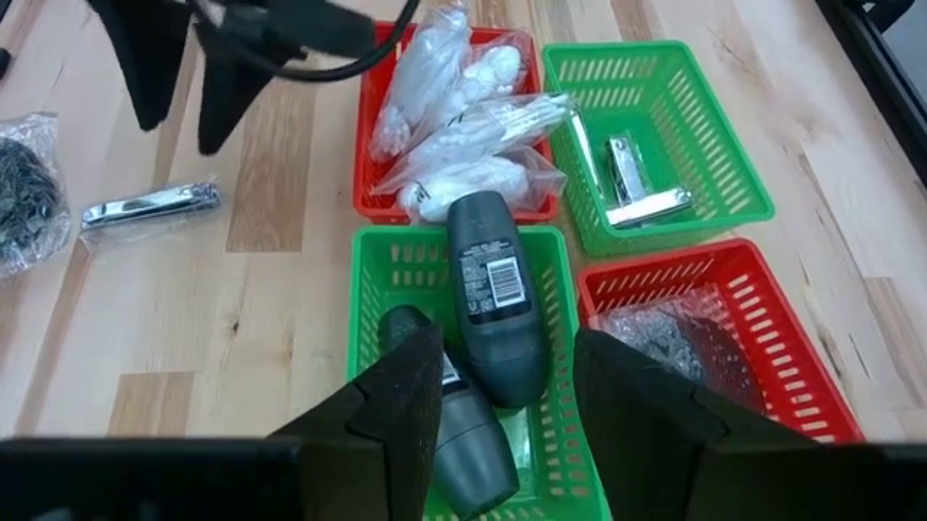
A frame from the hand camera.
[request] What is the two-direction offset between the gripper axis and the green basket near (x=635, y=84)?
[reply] 4.8 inches right / 2.3 inches up
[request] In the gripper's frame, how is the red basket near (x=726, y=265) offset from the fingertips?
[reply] 5.8 inches right / 1.7 inches down / 6.5 inches forward
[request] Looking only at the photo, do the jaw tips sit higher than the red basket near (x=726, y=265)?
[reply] no
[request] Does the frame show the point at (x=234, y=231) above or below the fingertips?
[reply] above
